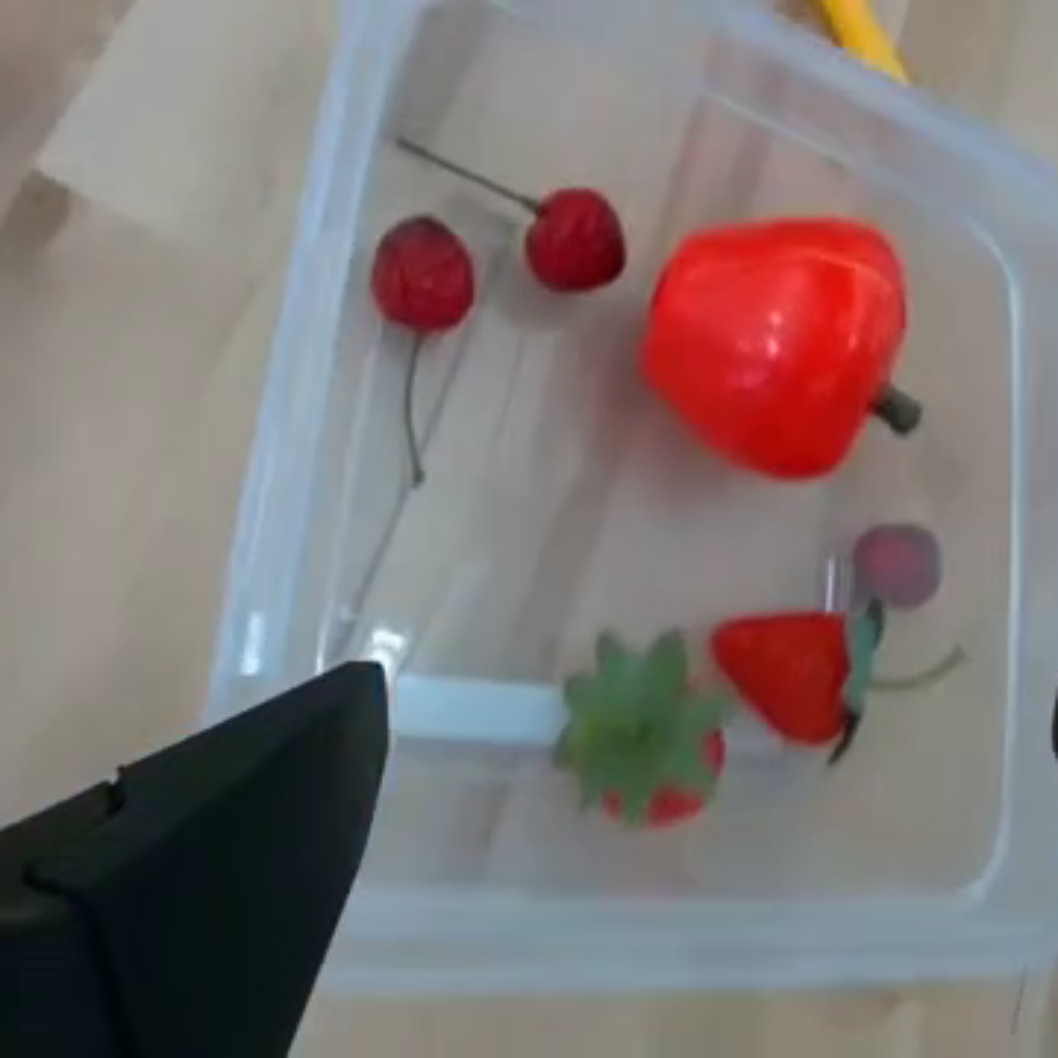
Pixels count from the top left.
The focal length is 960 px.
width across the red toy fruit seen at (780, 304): 6 centimeters
